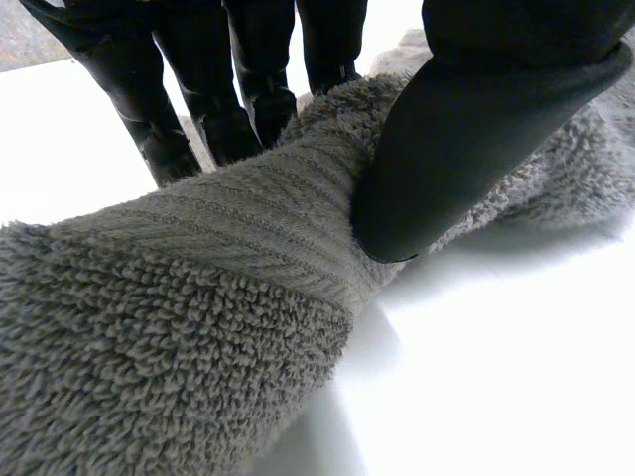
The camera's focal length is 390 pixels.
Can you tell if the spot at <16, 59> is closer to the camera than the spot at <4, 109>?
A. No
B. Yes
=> A
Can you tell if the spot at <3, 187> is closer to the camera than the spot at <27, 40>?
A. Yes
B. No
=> A
